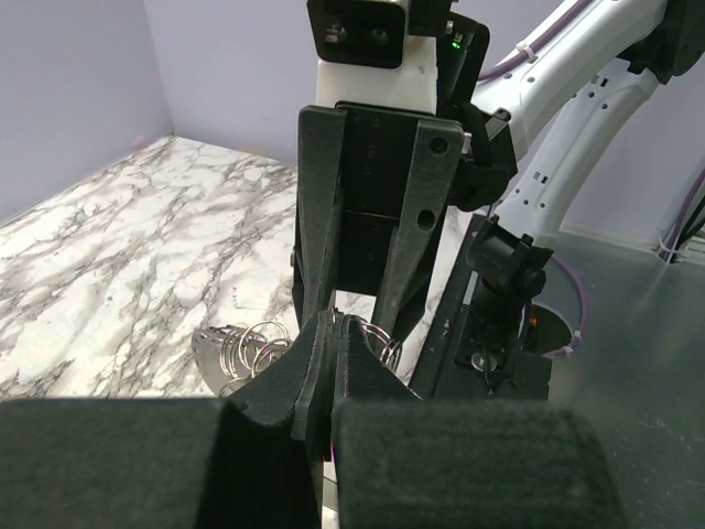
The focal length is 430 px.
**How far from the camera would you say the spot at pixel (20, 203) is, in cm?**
73 cm

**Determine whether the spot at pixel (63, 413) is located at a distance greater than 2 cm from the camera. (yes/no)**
Yes

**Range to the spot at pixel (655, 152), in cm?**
67 cm

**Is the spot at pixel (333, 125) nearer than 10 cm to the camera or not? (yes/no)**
No

